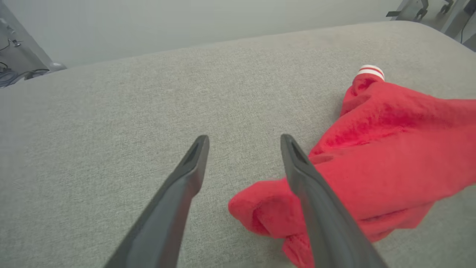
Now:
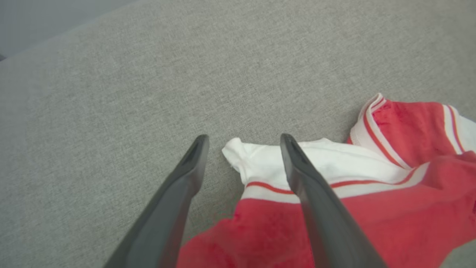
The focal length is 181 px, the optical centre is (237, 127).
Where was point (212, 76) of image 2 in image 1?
[211, 84]
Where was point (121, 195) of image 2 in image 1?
[131, 137]
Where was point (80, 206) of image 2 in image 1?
[102, 139]
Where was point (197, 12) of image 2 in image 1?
[212, 55]
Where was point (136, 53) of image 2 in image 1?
[169, 69]
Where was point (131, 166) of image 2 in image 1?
[144, 122]
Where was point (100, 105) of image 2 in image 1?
[138, 90]
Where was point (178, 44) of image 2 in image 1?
[195, 68]
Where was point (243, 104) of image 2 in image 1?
[226, 100]
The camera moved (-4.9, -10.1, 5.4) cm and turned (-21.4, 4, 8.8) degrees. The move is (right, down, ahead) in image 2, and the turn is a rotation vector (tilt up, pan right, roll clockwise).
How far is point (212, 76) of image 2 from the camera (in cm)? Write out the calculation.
In image 1: (211, 84)
Lens distortion: small
With the camera's turn undone = (211, 84) rotated by (21.4, -4, -8.8) degrees = (178, 7)
Parallax in y = 7 - 76 = -69 px
Pixels from centre = 7 - 127 = -120 px
Depth = (focal length × move down - pixels from centre × move ahead) / parallax = (181 × (-10.1) - (-120) × 5.4) / (-69) = (-1828.1 - (-648)) / (-69) = -1180.1 / (-69) = 17.1 cm
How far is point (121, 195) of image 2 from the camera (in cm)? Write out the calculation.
In image 1: (131, 137)
Lens distortion: small
With the camera's turn undone = (131, 137) rotated by (21.4, -4, -8.8) degrees = (107, 86)
Parallax in y = 86 - 195 = -109 px
Pixels from centre = 86 - 127 = -41 px
Depth = (focal length × move down - pixels from centre × move ahead) / parallax = (181 × (-10.1) - (-41) × 5.4) / (-109) = (-1828.1 - (-221.4)) / (-109) = -1606.7 / (-109) = 14.7 cm
